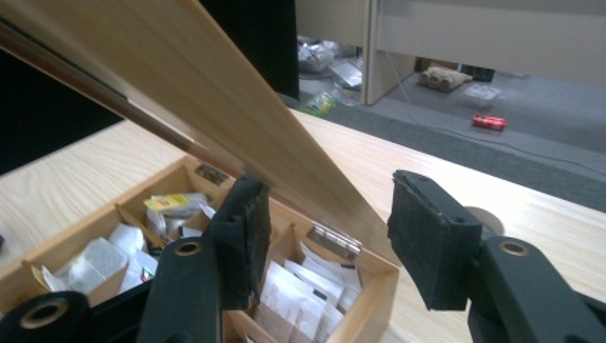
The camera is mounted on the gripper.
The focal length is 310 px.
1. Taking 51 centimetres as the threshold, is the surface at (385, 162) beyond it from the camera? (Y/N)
N.
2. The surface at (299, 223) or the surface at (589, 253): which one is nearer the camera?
It's the surface at (299, 223).
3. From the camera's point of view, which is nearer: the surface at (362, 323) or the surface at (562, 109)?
Pretty sure it's the surface at (362, 323).
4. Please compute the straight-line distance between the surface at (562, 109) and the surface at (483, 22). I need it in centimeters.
It's about 77.7 centimetres.
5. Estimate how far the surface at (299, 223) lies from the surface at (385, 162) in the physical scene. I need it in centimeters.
Roughly 20.3 centimetres in a straight line.
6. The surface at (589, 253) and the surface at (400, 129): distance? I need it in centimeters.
Straight line: 132.5 centimetres.
